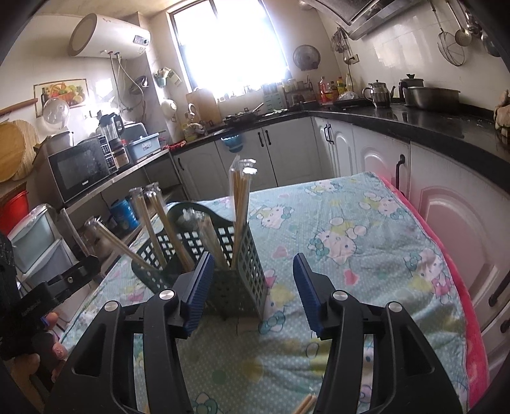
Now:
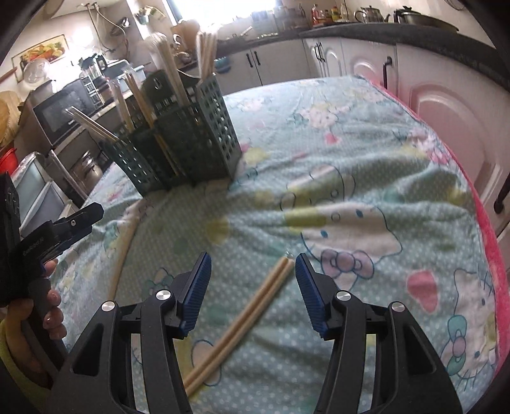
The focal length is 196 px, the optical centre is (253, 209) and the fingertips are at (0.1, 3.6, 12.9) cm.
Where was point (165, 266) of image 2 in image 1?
[206, 391]
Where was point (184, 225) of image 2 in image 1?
[220, 359]
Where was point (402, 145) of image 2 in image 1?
[411, 277]
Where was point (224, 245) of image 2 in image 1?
[260, 382]
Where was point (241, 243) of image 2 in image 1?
[274, 381]
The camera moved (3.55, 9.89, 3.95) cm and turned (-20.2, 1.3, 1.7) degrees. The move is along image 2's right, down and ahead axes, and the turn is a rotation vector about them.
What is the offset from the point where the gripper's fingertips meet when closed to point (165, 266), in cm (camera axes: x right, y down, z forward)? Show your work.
In image 1: (206, 391)
Lens distortion: too large to triangulate
Depth by eye ~ 18.1 cm
Right of the camera ~ -9.0 cm
Down from the camera ~ 5.9 cm
Offset = (right, down, depth) - fingertips = (-9.0, 5.9, 18.1) - (0.1, 3.6, 12.9) = (-9.1, 2.3, 5.2) cm
Between the fingers? no
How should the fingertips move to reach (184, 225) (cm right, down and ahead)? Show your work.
In image 1: (220, 359)
Lens distortion: too large to triangulate
Depth by eye ~ 21.1 cm
Right of the camera ~ -7.7 cm
Down from the camera ~ 1.8 cm
Offset = (right, down, depth) - fingertips = (-7.7, 1.8, 21.1) - (0.1, 3.6, 12.9) = (-7.8, -1.8, 8.2) cm
Between the fingers? no
